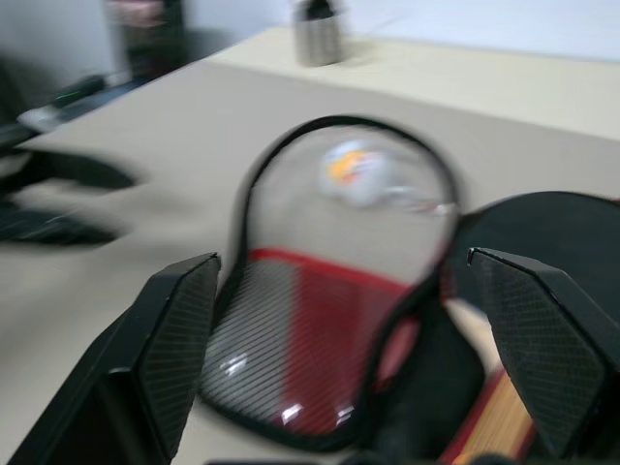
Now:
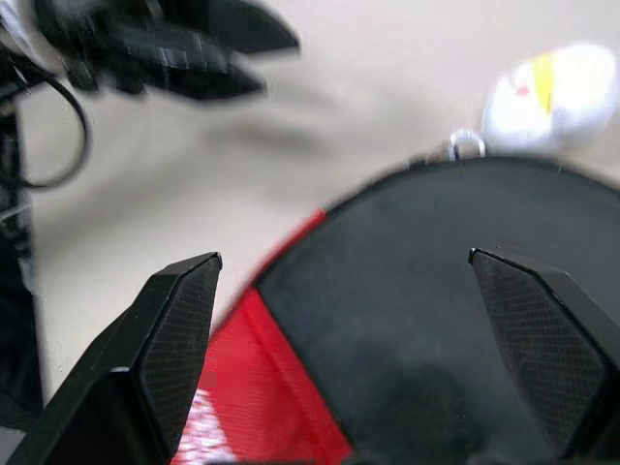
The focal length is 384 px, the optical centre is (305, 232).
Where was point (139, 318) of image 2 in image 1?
on the gripper
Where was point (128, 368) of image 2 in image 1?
on the gripper
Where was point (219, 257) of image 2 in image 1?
on the gripper
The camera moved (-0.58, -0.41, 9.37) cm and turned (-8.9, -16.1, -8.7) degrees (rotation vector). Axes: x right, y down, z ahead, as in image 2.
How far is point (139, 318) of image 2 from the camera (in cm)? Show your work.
Same point in image 1: it moves with the camera, so can't triangulate
Estimated depth ≈ 6.8 cm
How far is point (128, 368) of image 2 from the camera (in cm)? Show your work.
Same point in image 1: it moves with the camera, so can't triangulate
Estimated depth ≈ 5.8 cm
